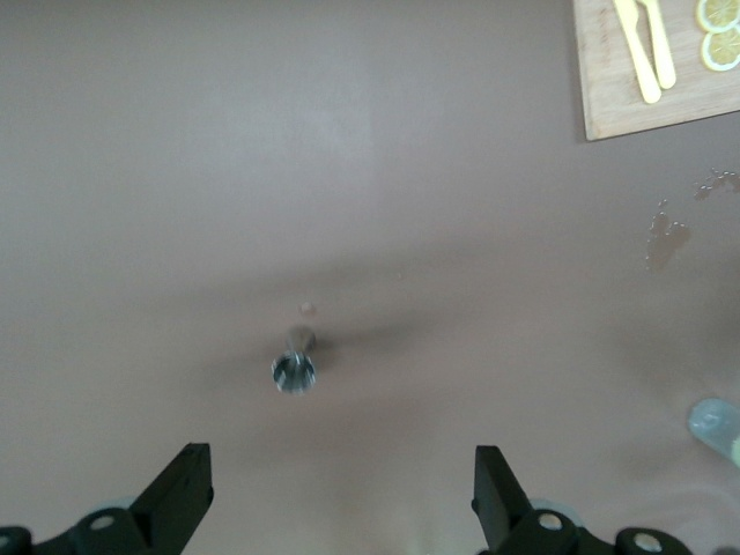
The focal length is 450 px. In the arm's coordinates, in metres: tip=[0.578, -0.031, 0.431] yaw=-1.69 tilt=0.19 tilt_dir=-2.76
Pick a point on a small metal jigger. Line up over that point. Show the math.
Small metal jigger: pixel (294, 372)
Where the gripper would land: (334, 247)
Gap right in the picture ≈ -0.054 m
Gap up in the picture ≈ -0.132 m
Picture right, in the arm's axes = (cos(yaw), sin(yaw)) = (cos(-1.69), sin(-1.69)) = (-0.119, -0.993)
Picture up, in the arm's axes = (-sin(yaw), cos(yaw)) = (0.993, -0.119)
Move = gap right · picture right + gap up · picture up = -0.054 · (-0.119, -0.993) + (-0.132) · (0.993, -0.119) = (-0.125, 0.069) m
Goal = tip + move = (0.578, -0.031) + (-0.125, 0.069) = (0.453, 0.038) m
Distance to move = √((-0.125)² + 0.069²) = 0.143 m
Lined up to begin with (within 0.02 m)? 0.143 ≥ 0.02, so no
